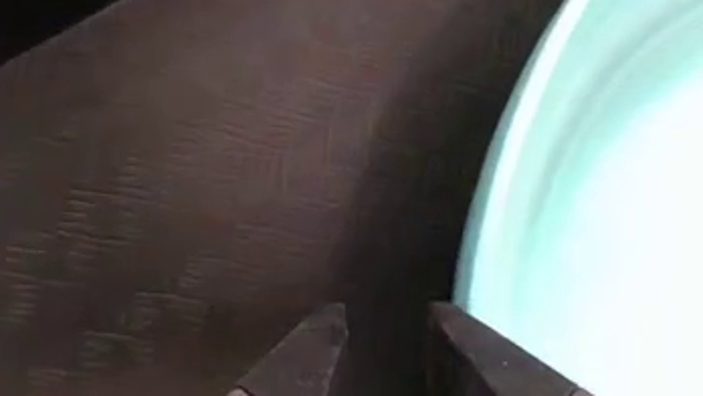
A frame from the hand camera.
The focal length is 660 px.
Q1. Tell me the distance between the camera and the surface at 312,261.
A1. In this image, the depth of the surface at 312,261 is roughly 14.2 centimeters.

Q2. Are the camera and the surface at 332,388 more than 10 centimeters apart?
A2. nope

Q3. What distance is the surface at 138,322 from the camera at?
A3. The surface at 138,322 appears at a camera distance of 12.9 centimeters.

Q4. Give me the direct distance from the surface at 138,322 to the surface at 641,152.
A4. distance from the surface at 138,322 to the surface at 641,152 is roughly 12.1 centimeters

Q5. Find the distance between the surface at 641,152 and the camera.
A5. In camera coordinates, the surface at 641,152 has a depth of 15.9 centimeters.

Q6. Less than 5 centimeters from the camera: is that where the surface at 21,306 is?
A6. nope

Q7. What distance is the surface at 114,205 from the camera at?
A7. The distance from the camera to the surface at 114,205 is 12.6 centimeters.

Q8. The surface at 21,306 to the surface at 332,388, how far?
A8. The straight-line distance between the surface at 21,306 and the surface at 332,388 is 7.5 centimeters.

